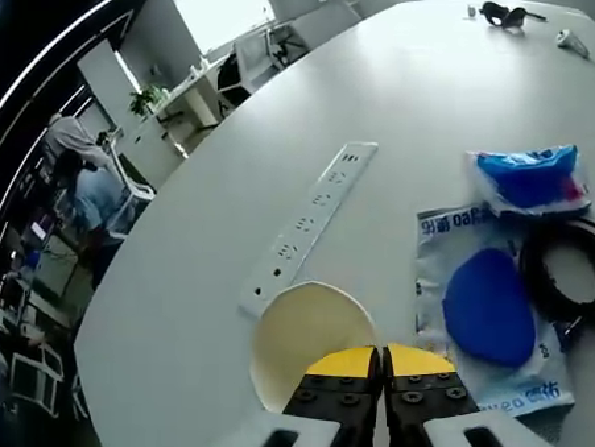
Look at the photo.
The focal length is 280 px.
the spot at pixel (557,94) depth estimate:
11.2 inches
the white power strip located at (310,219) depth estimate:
14.2 inches
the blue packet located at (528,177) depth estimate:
7.8 inches
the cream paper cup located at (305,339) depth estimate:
5.0 inches
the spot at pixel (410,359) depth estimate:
3.6 inches
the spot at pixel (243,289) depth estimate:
13.6 inches
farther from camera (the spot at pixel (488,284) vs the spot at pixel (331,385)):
the spot at pixel (488,284)
